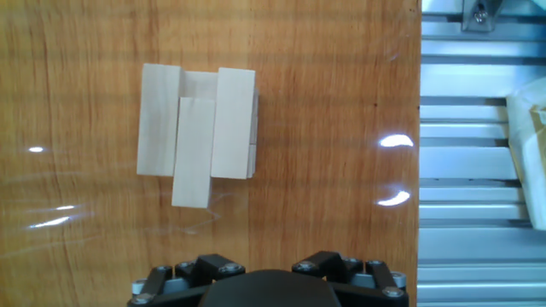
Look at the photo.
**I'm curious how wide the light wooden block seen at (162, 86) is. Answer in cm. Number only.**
2.4

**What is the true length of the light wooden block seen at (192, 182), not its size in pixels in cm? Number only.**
7.3

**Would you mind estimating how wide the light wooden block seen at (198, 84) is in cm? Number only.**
2.2

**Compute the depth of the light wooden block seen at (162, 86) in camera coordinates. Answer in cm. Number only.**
25.9

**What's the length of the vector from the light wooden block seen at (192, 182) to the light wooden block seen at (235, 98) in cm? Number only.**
6.4

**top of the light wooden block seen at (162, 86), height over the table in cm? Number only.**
10.1

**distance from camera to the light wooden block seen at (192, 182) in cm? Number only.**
26.2

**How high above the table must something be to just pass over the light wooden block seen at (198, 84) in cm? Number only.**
9.1

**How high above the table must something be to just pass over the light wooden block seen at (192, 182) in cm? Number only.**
10.1

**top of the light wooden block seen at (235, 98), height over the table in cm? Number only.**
10.2

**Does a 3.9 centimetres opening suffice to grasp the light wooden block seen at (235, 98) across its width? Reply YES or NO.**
YES

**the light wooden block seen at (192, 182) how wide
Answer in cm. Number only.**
2.4

